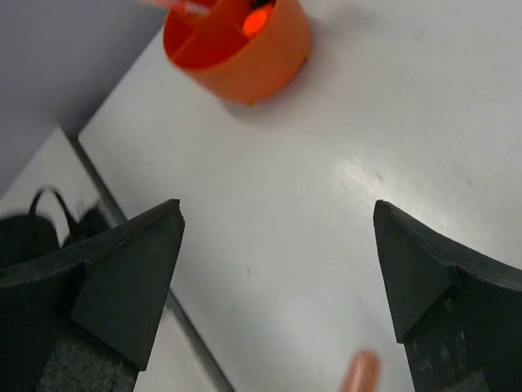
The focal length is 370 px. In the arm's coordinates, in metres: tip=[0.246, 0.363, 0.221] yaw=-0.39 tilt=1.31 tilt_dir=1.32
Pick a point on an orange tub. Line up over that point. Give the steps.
Orange tub: pixel (242, 70)
Spot straight below the gripper: (393, 268)
Gap right in the image ≈ -0.109 m
Gap up in the image ≈ 0.183 m
Image right, in the arm's axes = (cos(yaw), sin(yaw)) = (cos(-0.39), sin(-0.39)) = (0.925, -0.380)
Image up, in the arm's axes = (-sin(yaw), cos(yaw)) = (0.380, 0.925)
Move = gap right * image right + gap up * image up = -0.109 * (0.925, -0.380) + 0.183 * (0.380, 0.925) = (-0.031, 0.211) m
New position = tip + move = (0.246, 0.363) + (-0.031, 0.211) = (0.215, 0.574) m
Length of the move = sqrt((-0.031)^2 + 0.211^2) = 0.213 m
Lined up before the move (within 0.02 m)? 0.213 >= 0.02, so no
